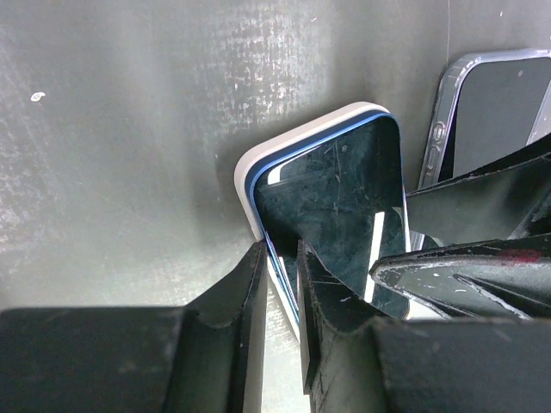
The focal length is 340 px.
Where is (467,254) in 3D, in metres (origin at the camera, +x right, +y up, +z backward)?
(0.072, -0.018, -0.129)

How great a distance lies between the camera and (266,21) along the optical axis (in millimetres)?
119

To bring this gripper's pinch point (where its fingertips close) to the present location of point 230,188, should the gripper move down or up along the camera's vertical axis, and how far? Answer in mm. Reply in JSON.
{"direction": "up", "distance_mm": 27}

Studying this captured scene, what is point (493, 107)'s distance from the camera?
0.174 metres

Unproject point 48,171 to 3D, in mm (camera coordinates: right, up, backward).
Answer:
(-78, 12, -112)

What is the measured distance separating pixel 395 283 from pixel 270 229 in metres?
0.064

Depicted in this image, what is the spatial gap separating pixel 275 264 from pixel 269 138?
0.054m

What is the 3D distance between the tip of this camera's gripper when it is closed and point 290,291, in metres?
0.022

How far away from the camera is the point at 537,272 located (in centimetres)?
11.5

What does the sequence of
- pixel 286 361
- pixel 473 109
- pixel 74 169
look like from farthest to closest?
pixel 286 361 > pixel 473 109 > pixel 74 169

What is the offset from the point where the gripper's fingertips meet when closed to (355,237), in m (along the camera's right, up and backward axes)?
(0.035, 0.005, -0.009)

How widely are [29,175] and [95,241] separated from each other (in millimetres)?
33

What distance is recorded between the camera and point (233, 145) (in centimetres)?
13.5

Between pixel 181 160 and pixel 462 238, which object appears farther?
pixel 462 238

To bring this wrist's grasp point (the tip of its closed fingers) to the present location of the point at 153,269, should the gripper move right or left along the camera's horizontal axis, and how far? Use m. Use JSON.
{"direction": "left", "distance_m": 0.056}

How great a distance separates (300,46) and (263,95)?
23 mm

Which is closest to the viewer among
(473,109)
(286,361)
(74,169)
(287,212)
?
(74,169)

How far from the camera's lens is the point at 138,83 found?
111 mm

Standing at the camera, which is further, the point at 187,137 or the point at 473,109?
the point at 473,109

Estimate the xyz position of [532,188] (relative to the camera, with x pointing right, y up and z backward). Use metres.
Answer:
(0.114, 0.008, -0.150)

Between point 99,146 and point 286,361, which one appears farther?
point 286,361

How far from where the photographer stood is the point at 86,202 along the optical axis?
12.1 cm

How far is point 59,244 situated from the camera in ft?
0.406

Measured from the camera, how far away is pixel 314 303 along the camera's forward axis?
82 mm

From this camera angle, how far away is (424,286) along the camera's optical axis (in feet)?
0.477

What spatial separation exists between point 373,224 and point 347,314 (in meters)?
0.092
